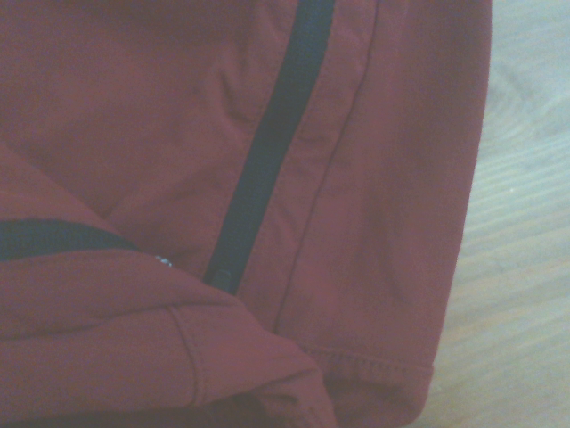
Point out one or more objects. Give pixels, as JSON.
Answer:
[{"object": "stitched hem", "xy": [374, 361]}]

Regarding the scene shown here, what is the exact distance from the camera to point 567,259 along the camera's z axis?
7.50 inches
